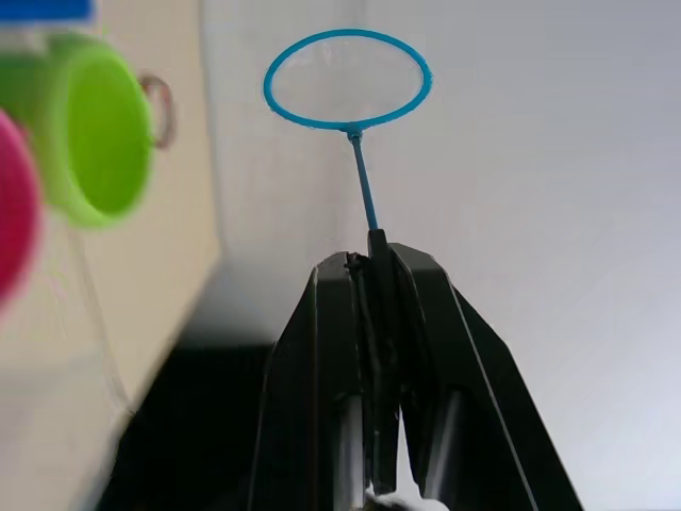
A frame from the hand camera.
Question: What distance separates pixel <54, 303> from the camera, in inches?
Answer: I'd estimate 14 in.

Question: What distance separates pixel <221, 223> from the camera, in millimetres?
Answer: Roughly 843 mm from the viewpoint.

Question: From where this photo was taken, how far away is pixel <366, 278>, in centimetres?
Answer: Roughly 8 cm from the viewpoint.

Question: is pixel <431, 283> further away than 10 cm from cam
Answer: nope

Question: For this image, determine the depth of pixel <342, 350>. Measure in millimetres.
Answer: Depth: 62 mm.

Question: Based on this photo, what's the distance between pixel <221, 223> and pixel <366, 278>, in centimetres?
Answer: 80 cm

